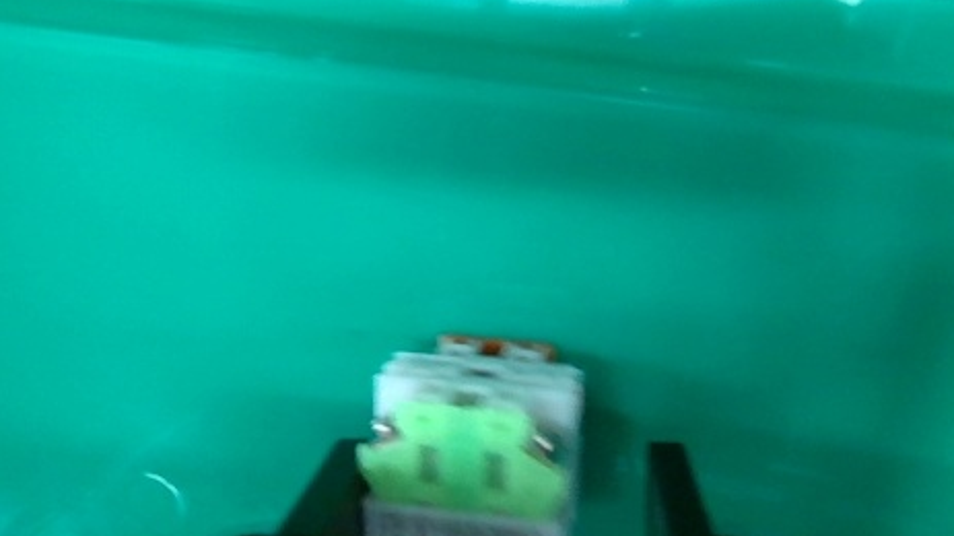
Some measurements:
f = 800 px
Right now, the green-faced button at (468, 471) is 2.8 cm from the gripper tips.
